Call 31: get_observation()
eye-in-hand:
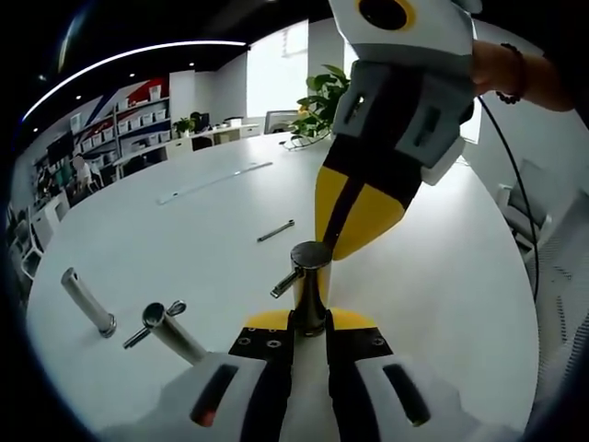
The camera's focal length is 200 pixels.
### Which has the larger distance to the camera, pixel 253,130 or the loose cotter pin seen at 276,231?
pixel 253,130

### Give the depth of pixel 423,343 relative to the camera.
0.101 m

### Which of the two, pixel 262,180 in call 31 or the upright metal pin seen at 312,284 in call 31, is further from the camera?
pixel 262,180 in call 31

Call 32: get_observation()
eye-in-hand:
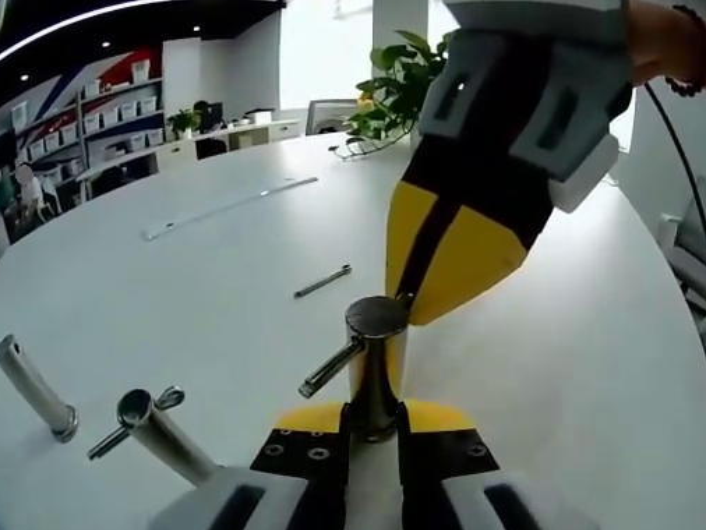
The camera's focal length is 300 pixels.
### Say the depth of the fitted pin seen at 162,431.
0.059 m

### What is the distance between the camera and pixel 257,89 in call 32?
4.033 m

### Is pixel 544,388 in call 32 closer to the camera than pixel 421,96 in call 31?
no

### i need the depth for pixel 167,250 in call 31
0.186 m

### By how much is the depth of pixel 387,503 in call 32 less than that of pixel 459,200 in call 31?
0.235 m

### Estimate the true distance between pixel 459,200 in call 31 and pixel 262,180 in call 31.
0.420 m

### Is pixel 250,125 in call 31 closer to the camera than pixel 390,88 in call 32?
no

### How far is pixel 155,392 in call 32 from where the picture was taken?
0.127 m

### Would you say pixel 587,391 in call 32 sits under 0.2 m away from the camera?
yes

